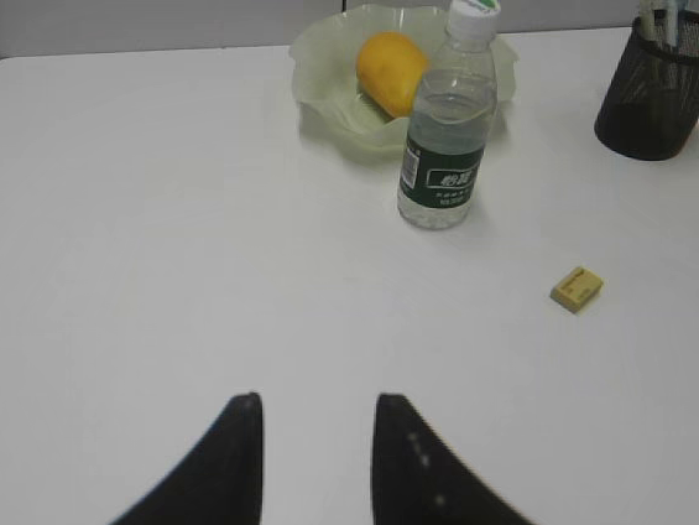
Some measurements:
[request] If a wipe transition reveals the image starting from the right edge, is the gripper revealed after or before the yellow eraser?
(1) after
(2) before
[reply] 1
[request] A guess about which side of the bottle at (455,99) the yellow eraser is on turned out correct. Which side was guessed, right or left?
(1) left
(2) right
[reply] 2
